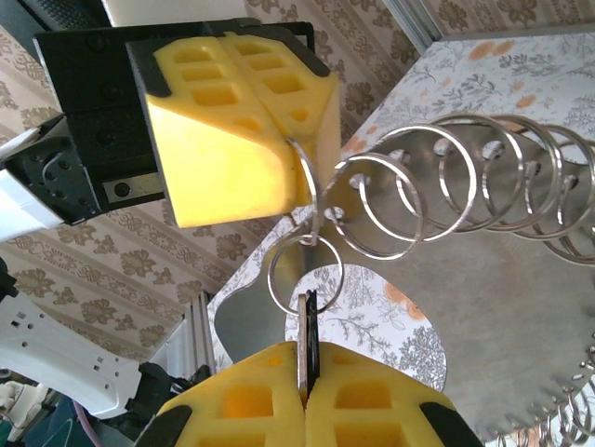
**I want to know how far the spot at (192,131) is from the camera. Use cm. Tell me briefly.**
Looks like 8.0 cm.

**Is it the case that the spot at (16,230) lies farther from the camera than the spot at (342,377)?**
yes

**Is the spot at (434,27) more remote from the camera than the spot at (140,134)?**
yes

